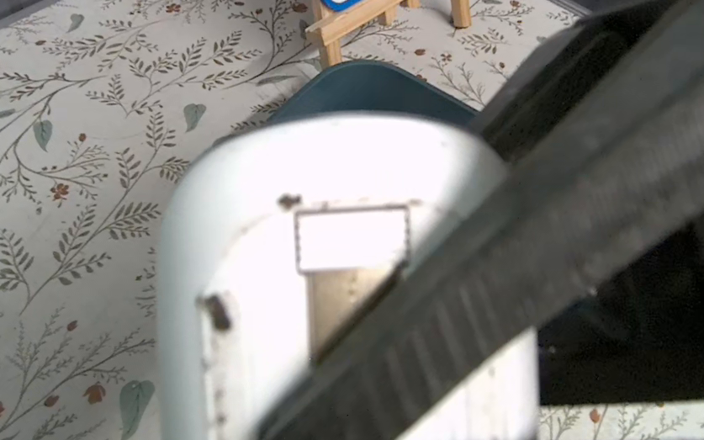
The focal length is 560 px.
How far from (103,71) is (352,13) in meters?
0.233

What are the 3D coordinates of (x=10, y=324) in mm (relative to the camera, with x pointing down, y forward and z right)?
(60, 370, -218)

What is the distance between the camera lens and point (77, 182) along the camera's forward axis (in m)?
0.432

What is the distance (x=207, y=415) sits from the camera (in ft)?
0.242

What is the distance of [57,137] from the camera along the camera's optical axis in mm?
452

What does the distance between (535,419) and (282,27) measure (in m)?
0.523

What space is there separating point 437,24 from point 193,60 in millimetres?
250

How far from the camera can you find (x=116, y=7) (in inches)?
21.31

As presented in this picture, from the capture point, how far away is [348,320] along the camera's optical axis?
0.241 feet

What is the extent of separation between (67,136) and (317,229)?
448mm

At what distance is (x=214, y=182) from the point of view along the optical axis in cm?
7.4

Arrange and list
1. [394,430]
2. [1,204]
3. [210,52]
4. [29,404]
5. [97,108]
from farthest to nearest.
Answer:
[210,52], [97,108], [1,204], [29,404], [394,430]

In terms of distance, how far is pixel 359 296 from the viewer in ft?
0.240

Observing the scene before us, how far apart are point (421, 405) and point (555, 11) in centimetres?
62.6

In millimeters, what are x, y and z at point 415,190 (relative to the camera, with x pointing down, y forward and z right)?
(-4, 72, 8)

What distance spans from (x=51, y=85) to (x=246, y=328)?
49.1cm

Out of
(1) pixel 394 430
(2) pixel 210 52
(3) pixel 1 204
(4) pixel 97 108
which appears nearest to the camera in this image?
(1) pixel 394 430

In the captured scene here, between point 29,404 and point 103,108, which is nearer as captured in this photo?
point 29,404

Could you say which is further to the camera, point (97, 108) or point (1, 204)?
point (97, 108)

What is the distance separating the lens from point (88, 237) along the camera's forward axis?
16.02 inches

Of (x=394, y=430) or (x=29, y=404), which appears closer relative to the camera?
(x=394, y=430)

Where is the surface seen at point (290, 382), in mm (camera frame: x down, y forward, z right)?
(19, 74, -8)

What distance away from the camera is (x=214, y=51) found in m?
0.521
